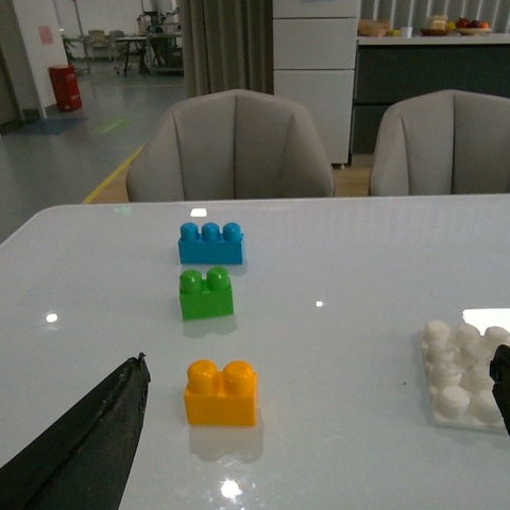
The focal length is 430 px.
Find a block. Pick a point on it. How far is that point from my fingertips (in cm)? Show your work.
Where the fingertips would meet: pixel (307, 350), depth ≈ 10.2 cm
Block: pixel (219, 397), depth ≈ 36.9 cm
Ahead = object depth − fingertip depth = 36.9 − 10.2 = 26.7 cm
Right of the fingertips ≈ -5.3 cm
Down from the fingertips ≈ 9.7 cm
Straight-line distance = √(ahead² + right² + down²) = √(26.7² + (-5.3)² + 9.7²) = 28.9 cm
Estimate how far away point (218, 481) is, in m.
0.344
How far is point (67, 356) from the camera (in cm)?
48.3
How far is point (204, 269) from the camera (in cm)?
64.0
